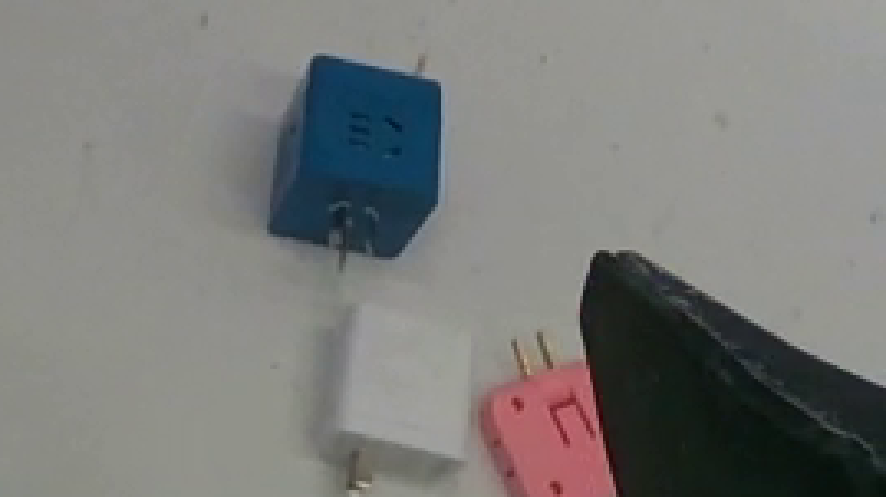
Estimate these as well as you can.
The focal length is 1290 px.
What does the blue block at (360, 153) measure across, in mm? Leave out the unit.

66

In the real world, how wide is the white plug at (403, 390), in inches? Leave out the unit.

2.1

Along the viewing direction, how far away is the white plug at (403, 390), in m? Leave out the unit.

0.499

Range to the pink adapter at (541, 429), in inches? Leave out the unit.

20.5

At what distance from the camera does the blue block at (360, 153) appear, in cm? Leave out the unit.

52.2

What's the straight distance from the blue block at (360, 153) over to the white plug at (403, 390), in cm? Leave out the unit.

9.5

